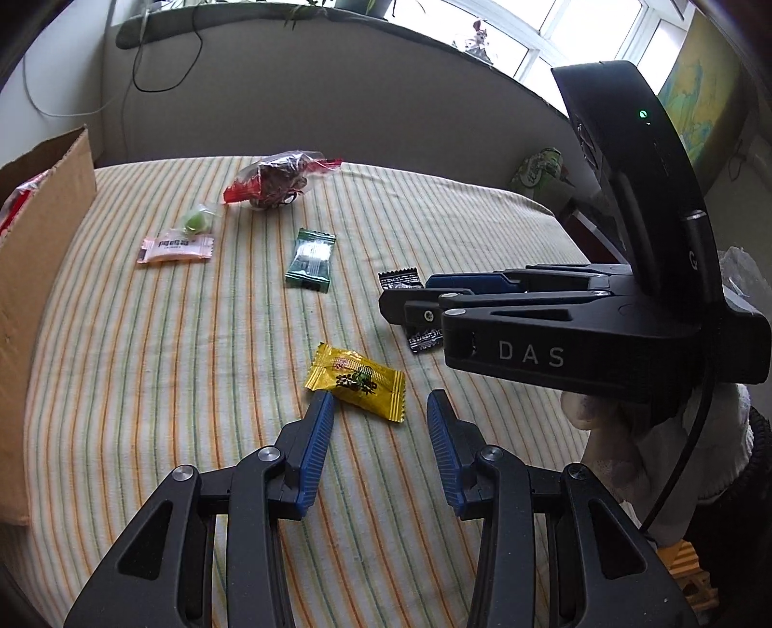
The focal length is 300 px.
For my depth test, please say which of the green packet near (309, 269) and the yellow candy packet near (374, 387) is the farther object.
It's the green packet.
Guess the length of the yellow candy packet near (374, 387). Give it in centimetres.
Looks like 4.6 cm.
